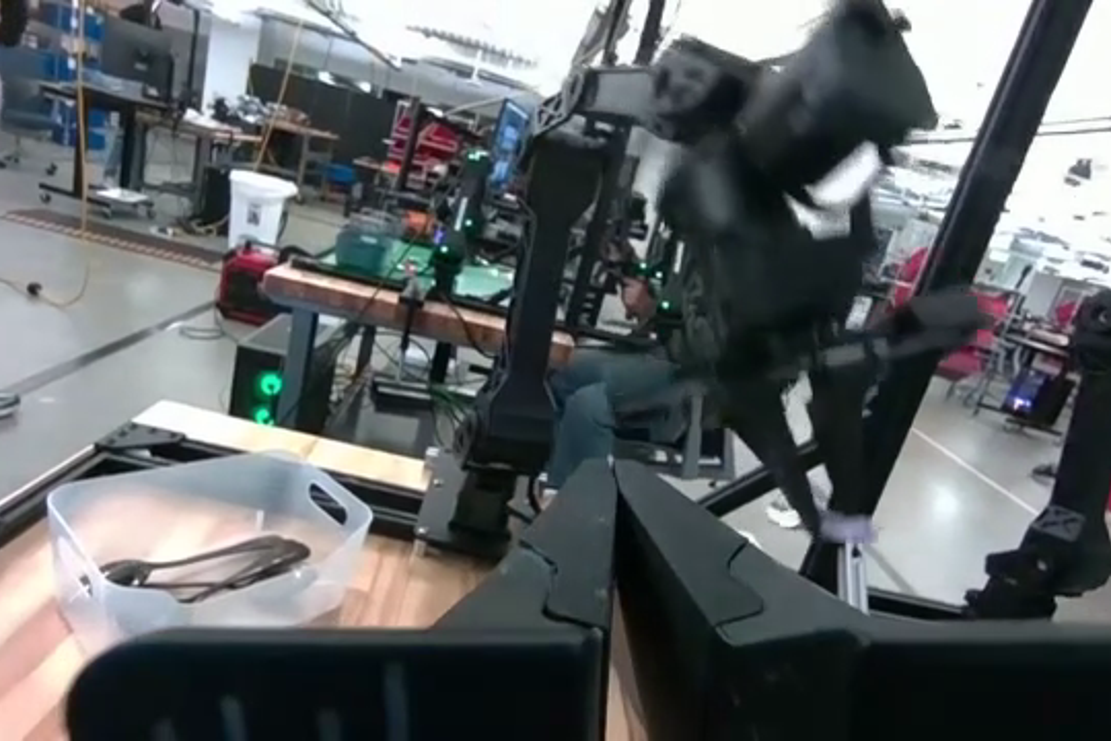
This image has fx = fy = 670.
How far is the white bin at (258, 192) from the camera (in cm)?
445.8
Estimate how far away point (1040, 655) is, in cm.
3.5
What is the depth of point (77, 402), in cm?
245.5
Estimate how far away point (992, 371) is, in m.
5.24
